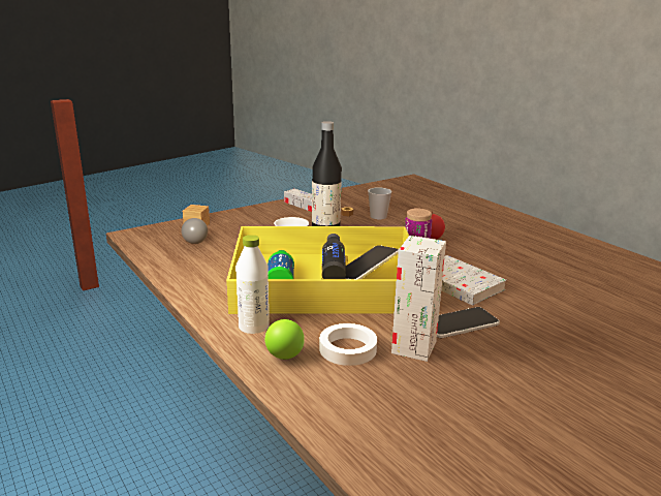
The ball seen at 284,339 sits 1.04 m from the camera.
The Euclidean distance from the ball seen at 284,339 to the bottle seen at 281,266 measures 0.28 m.
The real-world distance between point 220,371 and point 314,273 is approximately 0.98 m.
Point 354,204 is at a depth of 1.87 m.
Point 326,185 lies at a distance from point 163,301 of about 0.50 m.
The scene depth at the bottle seen at 281,266 is 1.29 m.
Relative to the camera, the phone seen at 369,261 sits at a depth of 1.34 m.
Between point 326,185 and point 220,371, the one closer to the camera is point 326,185.
